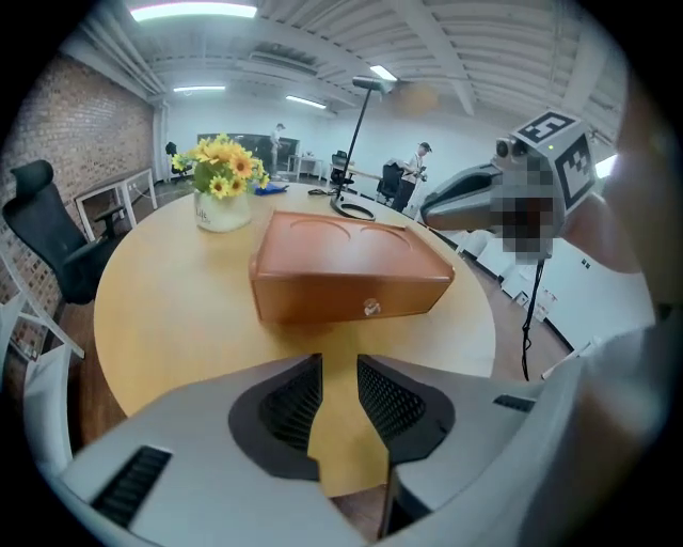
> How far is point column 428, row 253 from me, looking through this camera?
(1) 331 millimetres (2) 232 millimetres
2
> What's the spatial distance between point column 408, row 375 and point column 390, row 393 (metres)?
0.014 metres
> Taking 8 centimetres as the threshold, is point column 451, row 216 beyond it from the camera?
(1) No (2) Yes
2
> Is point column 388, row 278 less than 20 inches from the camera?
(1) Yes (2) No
1
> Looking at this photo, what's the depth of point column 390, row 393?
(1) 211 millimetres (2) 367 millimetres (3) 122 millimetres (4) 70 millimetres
4
